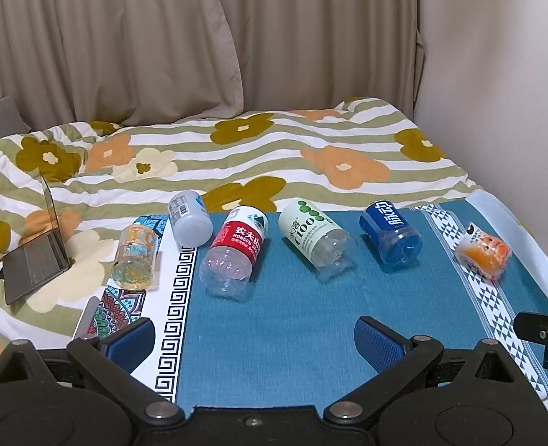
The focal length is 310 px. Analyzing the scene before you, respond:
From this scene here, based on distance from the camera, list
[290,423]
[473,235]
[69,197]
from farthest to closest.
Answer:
[69,197], [473,235], [290,423]

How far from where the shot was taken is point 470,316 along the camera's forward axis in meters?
0.293

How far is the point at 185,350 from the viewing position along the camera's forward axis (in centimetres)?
29.9

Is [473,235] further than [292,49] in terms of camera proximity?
No

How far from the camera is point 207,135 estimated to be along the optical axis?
1.118 meters

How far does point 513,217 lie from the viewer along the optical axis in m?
0.350

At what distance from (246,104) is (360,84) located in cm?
53.2

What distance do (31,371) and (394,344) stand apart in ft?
0.395

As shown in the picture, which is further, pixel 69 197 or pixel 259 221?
pixel 69 197

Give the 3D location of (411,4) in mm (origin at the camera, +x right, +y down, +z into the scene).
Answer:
(586, -930, 981)

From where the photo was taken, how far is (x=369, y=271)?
0.365 metres

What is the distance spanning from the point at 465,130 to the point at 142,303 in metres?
1.143

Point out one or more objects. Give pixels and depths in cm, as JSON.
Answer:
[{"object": "flowered quilt", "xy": [244, 155], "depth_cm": 96.9}, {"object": "orange cup", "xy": [485, 249], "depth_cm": 30.9}, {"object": "white cup", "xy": [189, 217], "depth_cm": 40.9}, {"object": "blue cup", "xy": [390, 230], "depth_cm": 34.6}, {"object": "yellow-tinted cup", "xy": [134, 255], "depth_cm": 36.0}, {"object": "green-dot cup", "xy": [316, 237], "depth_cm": 37.0}]

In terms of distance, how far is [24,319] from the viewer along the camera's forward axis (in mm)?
548

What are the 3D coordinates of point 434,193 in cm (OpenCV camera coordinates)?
(43.5, -8.6, 76.6)

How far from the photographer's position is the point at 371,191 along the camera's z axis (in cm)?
78.0

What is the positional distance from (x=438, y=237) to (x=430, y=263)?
0.177 ft

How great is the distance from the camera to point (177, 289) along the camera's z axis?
0.369 m
